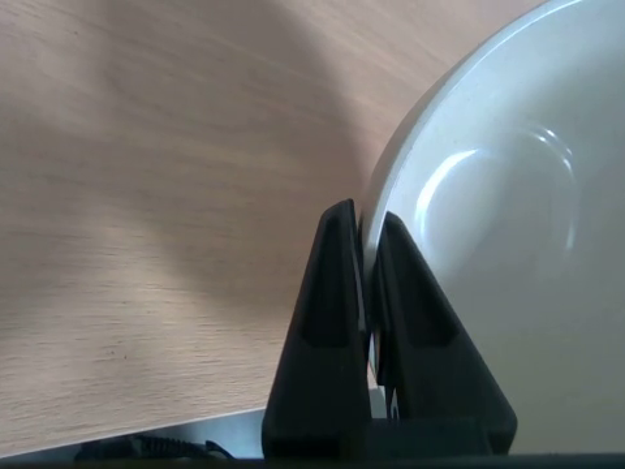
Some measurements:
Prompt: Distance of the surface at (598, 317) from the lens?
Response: Maybe 0.148 m.

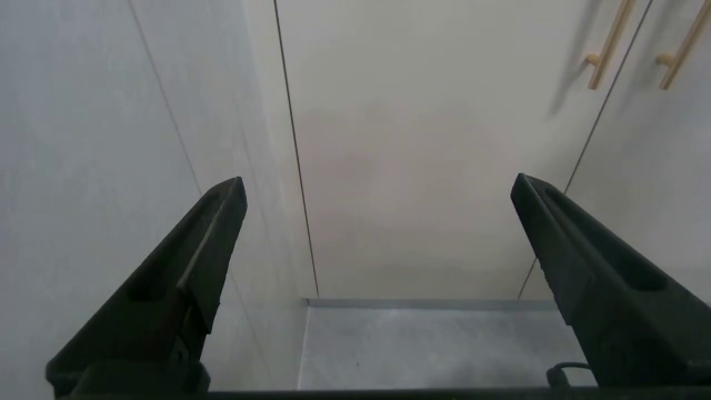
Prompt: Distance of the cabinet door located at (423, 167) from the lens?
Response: Maybe 0.520 m.

